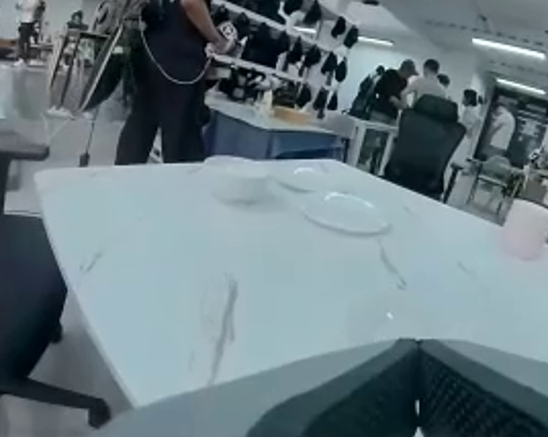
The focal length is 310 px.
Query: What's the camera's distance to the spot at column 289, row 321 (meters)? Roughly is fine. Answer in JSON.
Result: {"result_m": 0.26}
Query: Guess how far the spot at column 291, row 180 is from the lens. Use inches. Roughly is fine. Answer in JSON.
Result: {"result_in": 25}
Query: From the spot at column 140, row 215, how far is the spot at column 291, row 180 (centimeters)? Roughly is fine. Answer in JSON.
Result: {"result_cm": 31}
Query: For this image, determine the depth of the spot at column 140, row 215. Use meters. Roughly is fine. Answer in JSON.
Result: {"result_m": 0.39}
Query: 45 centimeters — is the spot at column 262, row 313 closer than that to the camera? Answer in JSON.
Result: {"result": true}
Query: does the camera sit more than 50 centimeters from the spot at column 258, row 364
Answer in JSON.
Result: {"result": false}
